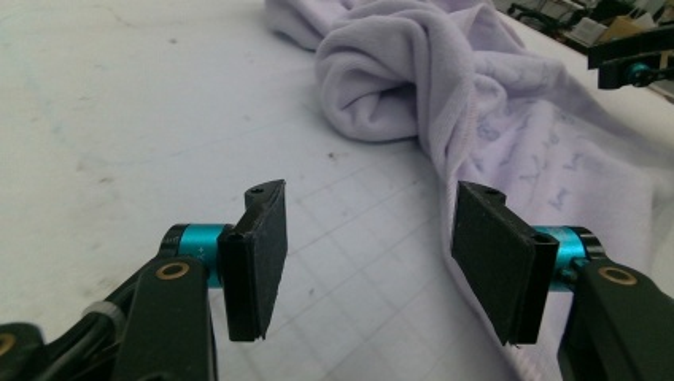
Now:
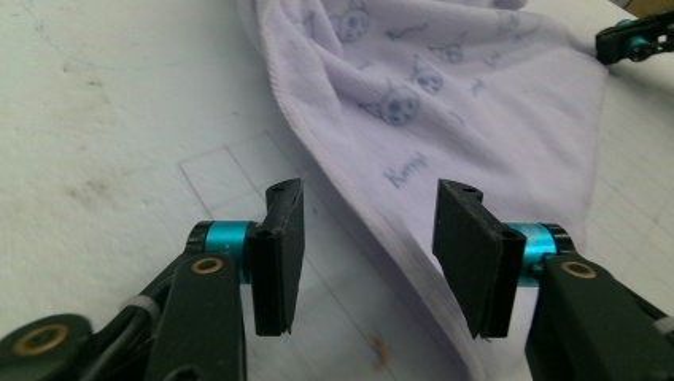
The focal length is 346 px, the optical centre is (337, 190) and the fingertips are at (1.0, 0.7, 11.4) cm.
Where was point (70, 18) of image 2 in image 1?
[84, 117]
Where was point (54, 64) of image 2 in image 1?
[69, 164]
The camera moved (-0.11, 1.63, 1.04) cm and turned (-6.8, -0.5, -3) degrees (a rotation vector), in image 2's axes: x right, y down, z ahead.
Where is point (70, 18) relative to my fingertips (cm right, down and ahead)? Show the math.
Same point in image 1: (84, 117)
Lens distortion: small
Without the rotation = (84, 117) rotated by (6.8, 0.5, 3) degrees = (85, 60)
Parallax in y = 60 - 18 = 42 px
Pixels from centre = 60 - 190 = -130 px
Depth = (focal length · move down - pixels from centre · move ahead) / parallax = (346 · 1.63 - (-130) · 1.04) / 42 = (563.98 - (-135.2)) / 42 = 699.18 / 42 = 16.6 cm
Right of the camera ≈ -12.9 cm
Down from the camera ≈ -8.4 cm
From the fingertips = (right, down, depth) - fingertips = (-12.9, -8.4, 16.6) - (1.0, 0.7, 11.4) = (-13.9, -9.1, 5.2) cm
Would the fingertips close on that exact spot? no
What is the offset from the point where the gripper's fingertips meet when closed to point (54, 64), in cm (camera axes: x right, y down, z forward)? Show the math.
Same point in image 1: (69, 164)
Lens distortion: small
Without the rotation = (69, 164) rotated by (6.8, 0.5, 3) degrees = (72, 108)
Parallax in y = 108 - 64 = 44 px
Pixels from centre = 108 - 190 = -82 px
Depth = (focal length · move down - pixels from centre · move ahead) / parallax = (346 · 1.63 - (-82) · 1.04) / 44 = (563.98 - (-85.28)) / 44 = 649.26 / 44 = 14.8 cm
Right of the camera = (x - centre x) · depth / focal length = (54 - 337) · 14.8 / 346 = -12.1 cm
Down from the camera = (y - centre y) · depth / focal length = (64 - 190) · 14.8 / 346 = -5.4 cm
From the fingertips = (right, down, depth) - fingertips = (-12.1, -5.4, 14.8) - (1.0, 0.7, 11.4) = (-13.1, -6.1, 3.4) cm
Would the fingertips close on that exact spot? no
